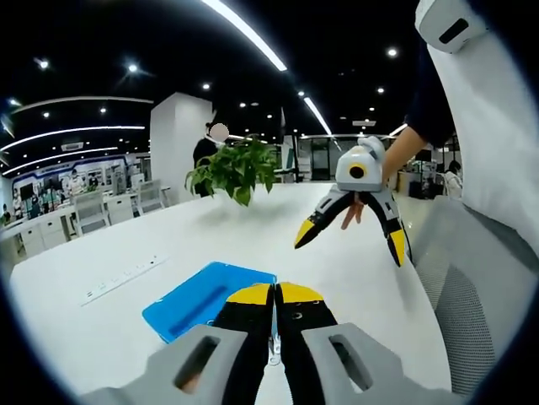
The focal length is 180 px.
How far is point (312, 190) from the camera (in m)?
1.349
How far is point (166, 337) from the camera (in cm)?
11.9
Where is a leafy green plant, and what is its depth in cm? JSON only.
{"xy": [238, 166], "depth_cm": 61.0}
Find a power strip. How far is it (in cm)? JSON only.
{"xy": [146, 267], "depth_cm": 32.7}
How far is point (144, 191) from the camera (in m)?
2.212
